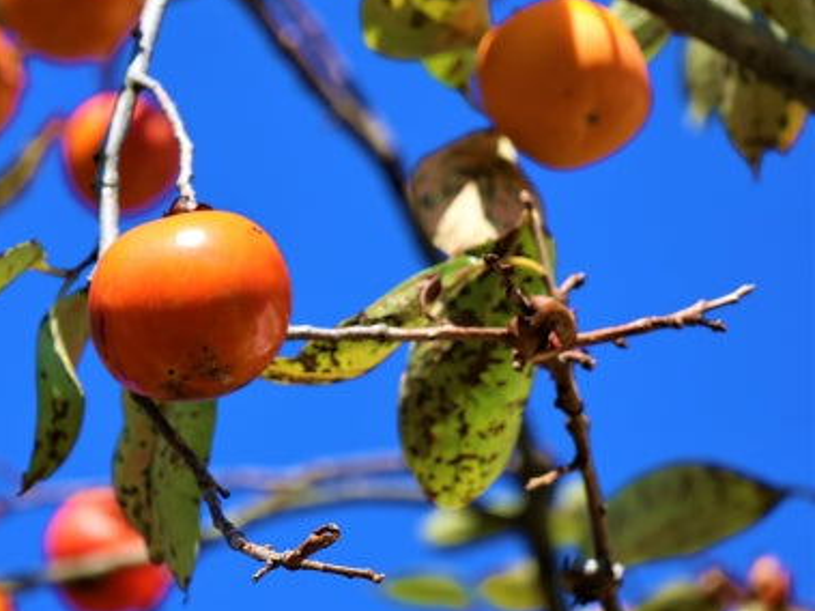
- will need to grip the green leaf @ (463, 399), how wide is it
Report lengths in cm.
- 4.2 cm
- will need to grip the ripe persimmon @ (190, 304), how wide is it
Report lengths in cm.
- 6.2 cm
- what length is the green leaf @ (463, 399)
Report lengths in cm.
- 8.4 cm
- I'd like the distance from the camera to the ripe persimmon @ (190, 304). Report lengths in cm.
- 87.6 cm
